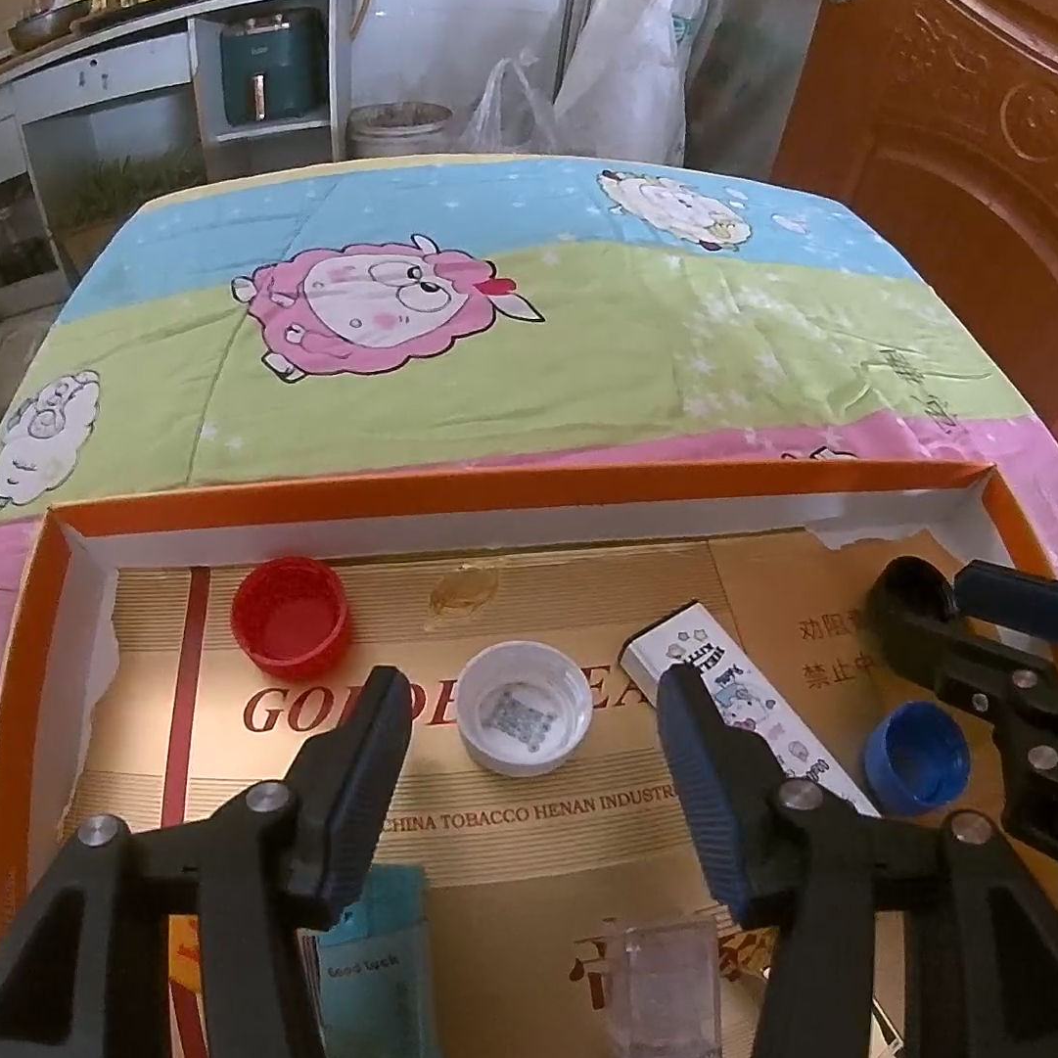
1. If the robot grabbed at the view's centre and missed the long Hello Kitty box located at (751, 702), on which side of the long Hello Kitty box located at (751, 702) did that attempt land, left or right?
Left
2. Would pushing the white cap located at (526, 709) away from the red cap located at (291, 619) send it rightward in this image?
Yes
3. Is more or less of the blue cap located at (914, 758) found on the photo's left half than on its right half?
Less
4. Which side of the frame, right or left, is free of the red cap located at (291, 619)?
Right
